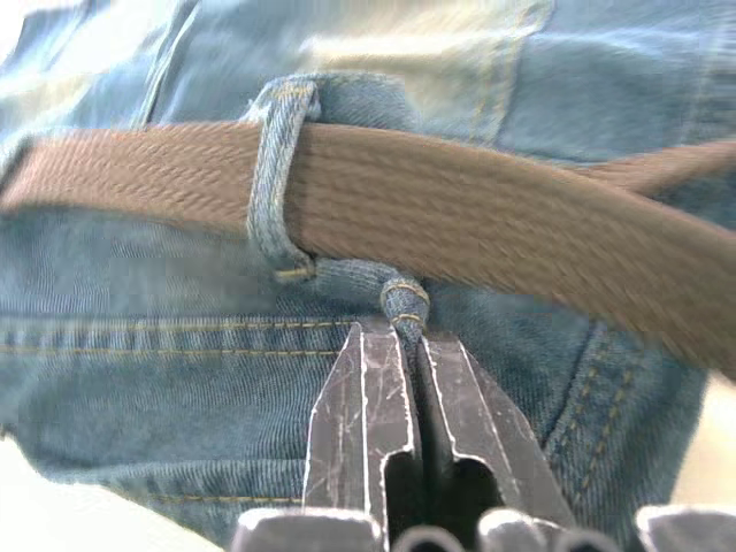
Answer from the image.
The distance from the camera to the belt at [483, 213] is 0.091 m.
In camera coordinates, the spot at pixel [469, 196] has a depth of 0.092 m.
The spot at pixel [324, 154] appears at a camera distance of 0.100 m.
The estimated depth of the spot at pixel [142, 96] from the camera is 0.238 m.
Between the spot at pixel [20, 110] and the spot at pixel [257, 36], the one closer to the camera is the spot at pixel [257, 36].
The segment joining the spot at pixel [142, 96] and the belt at [483, 213] has a length of 0.223 m.
